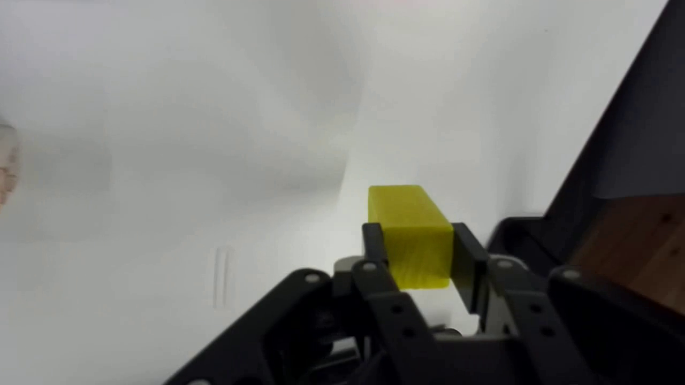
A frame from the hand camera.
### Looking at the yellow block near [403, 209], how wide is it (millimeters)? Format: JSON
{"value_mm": 27}

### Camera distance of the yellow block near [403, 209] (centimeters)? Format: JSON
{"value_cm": 17}

